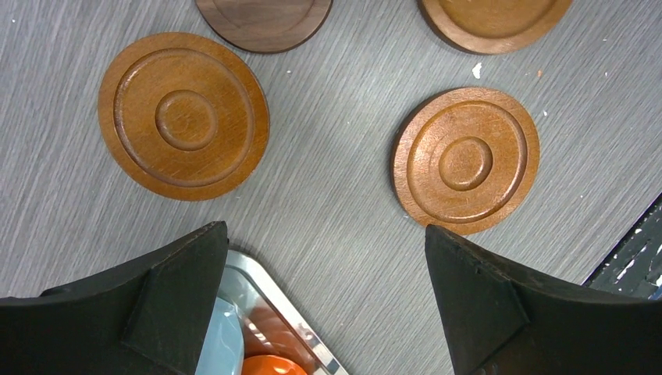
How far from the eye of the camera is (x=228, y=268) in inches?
10.31

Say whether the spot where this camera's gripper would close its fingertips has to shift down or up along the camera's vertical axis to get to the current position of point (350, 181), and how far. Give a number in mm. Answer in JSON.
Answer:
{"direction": "up", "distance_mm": 24}

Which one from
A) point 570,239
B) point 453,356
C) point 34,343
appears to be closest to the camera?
point 34,343

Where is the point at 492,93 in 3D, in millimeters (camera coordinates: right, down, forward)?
(110, -66, 228)

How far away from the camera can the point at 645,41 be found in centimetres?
23.9

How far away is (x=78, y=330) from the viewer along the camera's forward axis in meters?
0.062

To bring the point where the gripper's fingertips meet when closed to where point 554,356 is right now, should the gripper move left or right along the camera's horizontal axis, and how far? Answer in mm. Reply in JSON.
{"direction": "right", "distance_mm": 46}

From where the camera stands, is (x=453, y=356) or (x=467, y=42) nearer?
(x=453, y=356)

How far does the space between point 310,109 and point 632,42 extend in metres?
0.234

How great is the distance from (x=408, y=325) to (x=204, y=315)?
0.216 m

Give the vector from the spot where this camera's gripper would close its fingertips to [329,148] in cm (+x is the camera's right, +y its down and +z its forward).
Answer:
(0.2, -4.8, 9.5)

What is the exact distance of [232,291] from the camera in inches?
10.50

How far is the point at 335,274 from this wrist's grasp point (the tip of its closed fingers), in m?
0.134

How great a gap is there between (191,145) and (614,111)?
311 millimetres

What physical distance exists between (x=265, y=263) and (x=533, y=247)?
222 mm

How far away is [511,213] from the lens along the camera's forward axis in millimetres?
270

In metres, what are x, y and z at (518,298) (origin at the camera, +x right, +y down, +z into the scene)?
(0.043, 0.025, 0.076)

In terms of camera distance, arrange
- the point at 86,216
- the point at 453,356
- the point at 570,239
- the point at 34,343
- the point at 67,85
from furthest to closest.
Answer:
the point at 570,239
the point at 86,216
the point at 67,85
the point at 453,356
the point at 34,343

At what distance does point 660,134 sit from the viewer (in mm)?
260

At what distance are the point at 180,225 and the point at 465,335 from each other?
214mm

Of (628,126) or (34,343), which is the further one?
(628,126)

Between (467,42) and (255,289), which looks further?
(255,289)

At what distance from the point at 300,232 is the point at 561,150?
0.690ft

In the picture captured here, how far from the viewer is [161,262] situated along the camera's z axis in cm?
9.6

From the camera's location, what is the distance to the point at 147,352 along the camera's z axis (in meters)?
0.086

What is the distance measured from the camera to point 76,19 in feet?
0.688

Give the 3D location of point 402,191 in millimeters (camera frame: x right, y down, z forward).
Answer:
(52, 1, 244)
